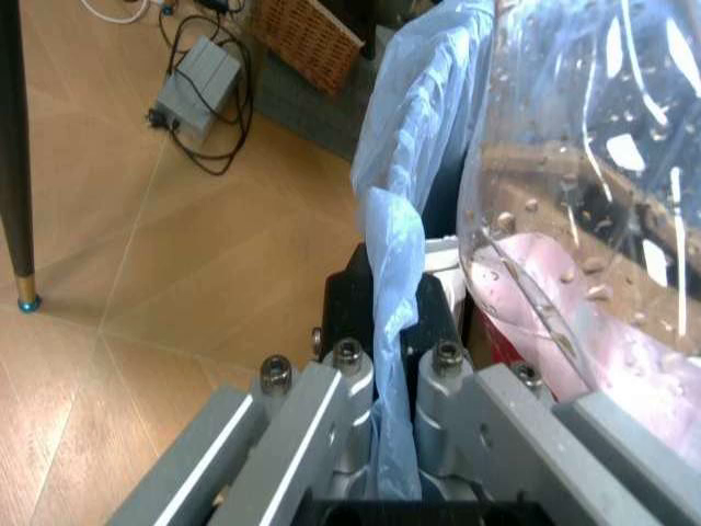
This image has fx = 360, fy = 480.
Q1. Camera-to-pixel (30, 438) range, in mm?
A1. Approx. 629 millimetres

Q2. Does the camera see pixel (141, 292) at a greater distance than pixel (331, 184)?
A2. No

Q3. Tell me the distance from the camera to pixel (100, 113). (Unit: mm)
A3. Approx. 889 millimetres

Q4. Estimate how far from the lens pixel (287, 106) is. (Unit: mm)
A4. Approx. 1103 millimetres

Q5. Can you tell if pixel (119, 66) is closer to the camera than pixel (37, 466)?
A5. No

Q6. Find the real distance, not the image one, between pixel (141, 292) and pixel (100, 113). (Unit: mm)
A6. Approx. 384 millimetres

